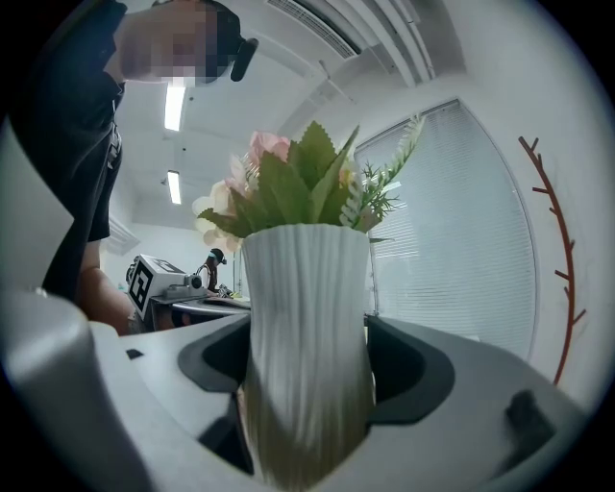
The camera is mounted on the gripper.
* **depth at the ribbed white vase:** 56 millimeters
* **pixel [302, 257] distance from viewpoint:** 61 millimeters
